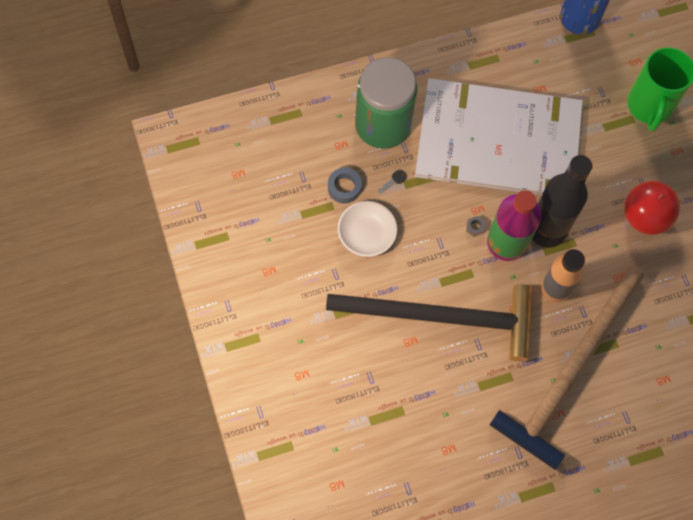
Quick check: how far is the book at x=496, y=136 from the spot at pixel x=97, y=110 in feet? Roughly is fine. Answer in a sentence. The Euclidean distance from the book at x=496, y=136 to the spot at pixel x=97, y=110 measures 4ft.
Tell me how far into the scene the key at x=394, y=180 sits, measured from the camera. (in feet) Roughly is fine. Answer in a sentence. The image puts the key at x=394, y=180 at a depth of 6ft.
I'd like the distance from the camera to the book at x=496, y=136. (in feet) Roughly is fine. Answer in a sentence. From the lens, the book at x=496, y=136 is about 6ft away.
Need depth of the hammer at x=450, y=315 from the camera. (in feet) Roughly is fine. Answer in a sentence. From the lens, the hammer at x=450, y=315 is about 5ft away.
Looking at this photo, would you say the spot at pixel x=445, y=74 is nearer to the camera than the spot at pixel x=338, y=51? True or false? True.
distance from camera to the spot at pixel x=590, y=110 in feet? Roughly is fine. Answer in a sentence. Along the camera's viewing axis, the spot at pixel x=590, y=110 is 6ft out.
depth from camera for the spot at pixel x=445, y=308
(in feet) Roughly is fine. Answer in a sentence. The image puts the spot at pixel x=445, y=308 at a depth of 5ft.
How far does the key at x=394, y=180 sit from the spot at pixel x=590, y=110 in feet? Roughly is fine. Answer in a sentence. Between the spot at pixel x=590, y=110 and the key at x=394, y=180, the distance is 1ft.
